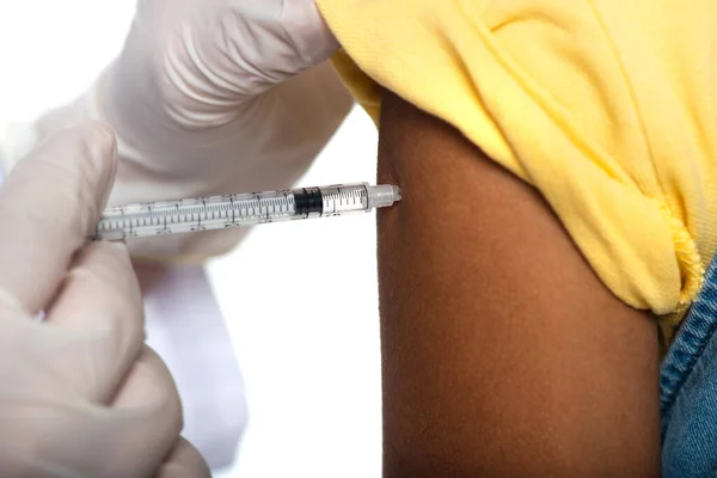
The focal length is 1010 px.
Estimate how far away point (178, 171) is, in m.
0.280
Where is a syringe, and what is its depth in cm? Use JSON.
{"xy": [240, 209], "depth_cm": 24.0}
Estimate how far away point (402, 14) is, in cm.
20.5
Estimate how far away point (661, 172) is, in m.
0.196
